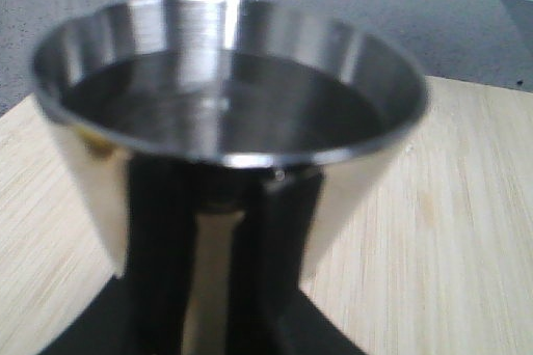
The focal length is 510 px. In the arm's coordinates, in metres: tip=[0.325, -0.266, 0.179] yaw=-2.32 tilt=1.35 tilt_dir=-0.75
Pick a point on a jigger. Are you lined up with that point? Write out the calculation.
Jigger: at (224, 127)
Going straight down, the gripper lands: below the image
Error right in the image ≈ 0.005 m
Error up in the image ≈ 0.013 m
Image right, in the arm's axes = (cos(yaw), sin(yaw)) = (cos(-2.32), sin(-2.32)) = (-0.681, -0.732)
Image up, in the arm's axes = (-sin(yaw), cos(yaw)) = (0.732, -0.681)
Move = error right × image right + error up × image up = 0.005 × (-0.681, -0.732) + 0.013 × (0.732, -0.681) = (0.006, -0.013) m
New position = tip + move = (0.325, -0.266) + (0.006, -0.013) = (0.331, -0.279) m
Distance to move = √(0.006² + (-0.013)²) = 0.014 m
Lined up (within 0.02 m)? 0.014 < 0.02, so yes
